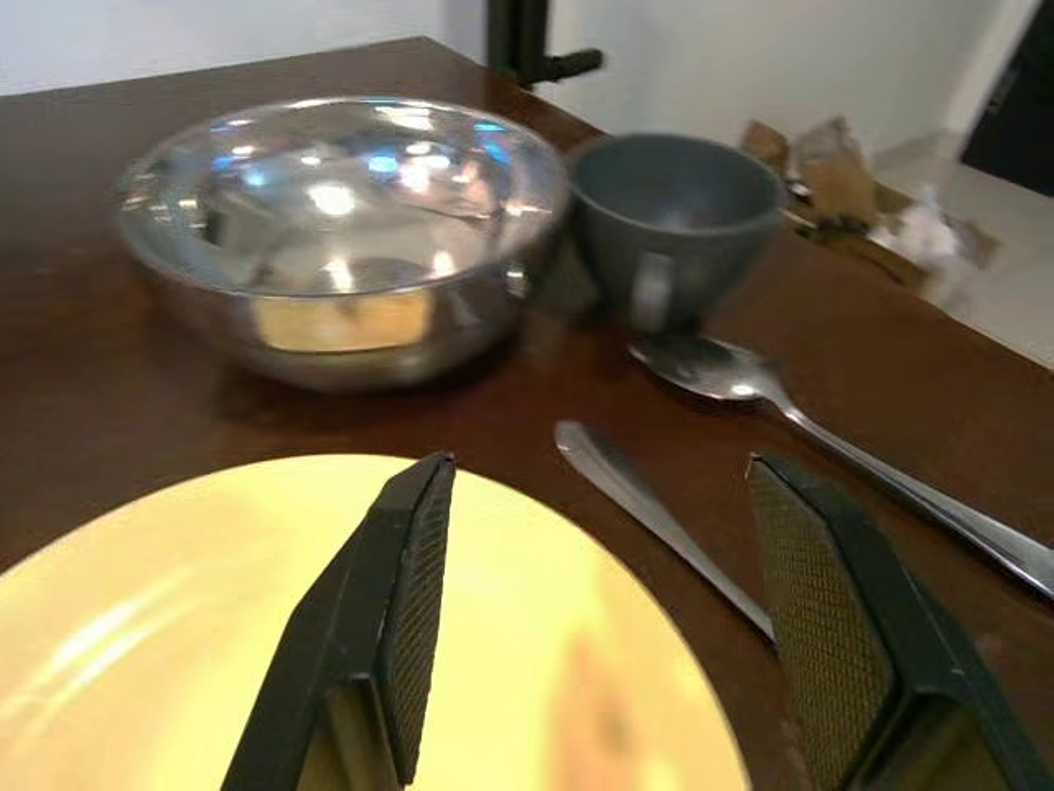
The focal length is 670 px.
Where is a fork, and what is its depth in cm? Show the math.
Location: (659, 519)
Opposite edges: (557, 425), (759, 604)
Size in the image = sqrt((759 - 557)**2 + (604 - 425)**2) = 270 px
True size ~ 9.0 cm
Distance from the camera = focal length * true size / size in the image = 670 * 9.0 / 270 = 22.3 cm
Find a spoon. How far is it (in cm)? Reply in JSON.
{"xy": [824, 437], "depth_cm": 24.0}
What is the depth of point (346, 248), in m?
0.278
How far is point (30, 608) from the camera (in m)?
0.163
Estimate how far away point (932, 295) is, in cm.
107.7
